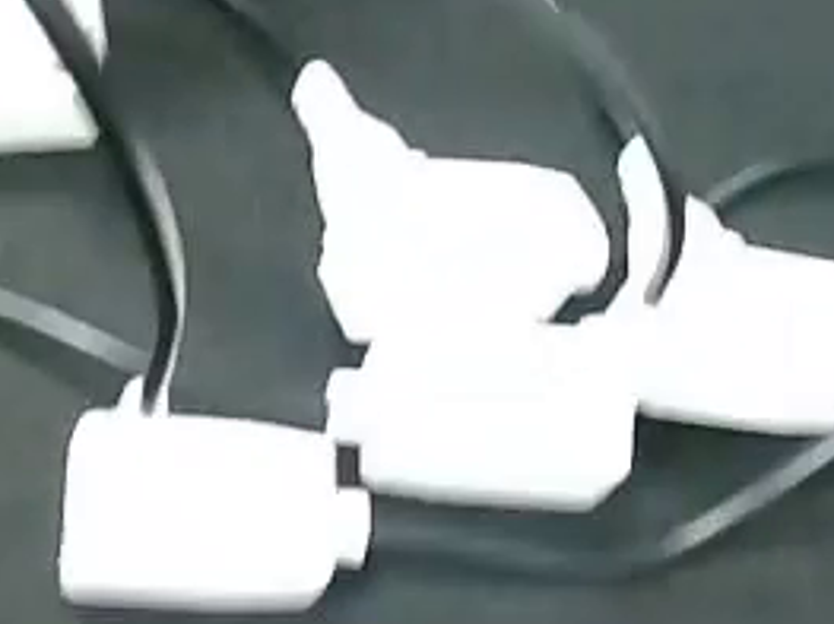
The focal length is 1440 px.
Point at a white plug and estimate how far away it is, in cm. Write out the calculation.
Pixel: (432, 242)
Endpoints: (322, 205), (570, 174)
Span in pixels = √((570 - 322)² + (205 - 174)²) = 250 px
Actual span ≈ 4.9 cm
Distance from the camera = focal length · actual span / span in pixels = 1440 · 4.9 / 250 = 28.2 cm
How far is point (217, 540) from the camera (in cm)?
26.0
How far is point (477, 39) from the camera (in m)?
0.311
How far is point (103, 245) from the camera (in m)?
0.291
